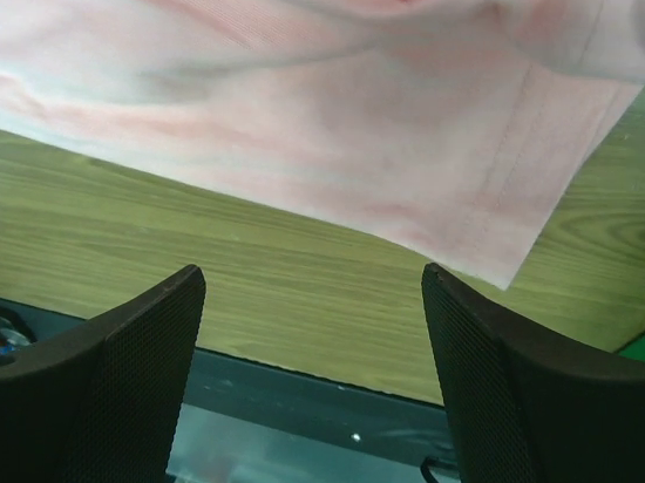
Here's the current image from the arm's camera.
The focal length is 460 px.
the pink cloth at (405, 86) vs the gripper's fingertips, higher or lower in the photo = higher
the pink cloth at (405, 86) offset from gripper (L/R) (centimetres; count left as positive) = -3
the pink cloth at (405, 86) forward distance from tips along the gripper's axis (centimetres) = 5
